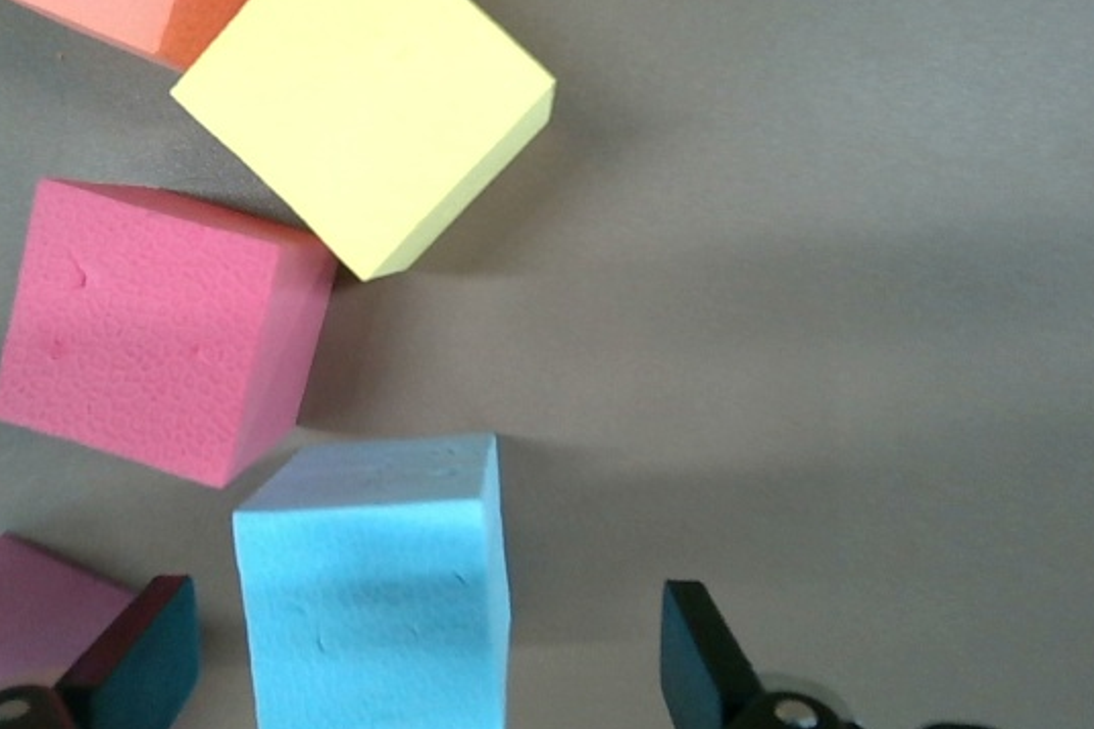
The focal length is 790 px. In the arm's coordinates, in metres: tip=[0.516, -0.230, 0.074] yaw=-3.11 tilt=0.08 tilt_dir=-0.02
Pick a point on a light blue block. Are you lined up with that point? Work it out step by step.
Light blue block: at (374, 593)
Spot straight below the gripper: (438, 590)
Gap right in the image ≈ -0.015 m
Gap up in the image ≈ -0.001 m
Image right, in the arm's axes = (cos(yaw), sin(yaw)) = (cos(-3.11), sin(-3.11)) = (-1.000, -0.032)
Image up, in the arm's axes = (-sin(yaw), cos(yaw)) = (0.032, -1.000)
Move = gap right × image right + gap up × image up = -0.015 × (-1.000, -0.032) + (-0.001) × (0.032, -1.000) = (0.015, 0.001) m
New position = tip + move = (0.516, -0.230) + (0.015, 0.001) = (0.531, -0.229) m
Length of the move = √(0.015² + 0.001²) = 0.015 m
Lined up (within 0.02 m)? 0.015 < 0.02, so yes
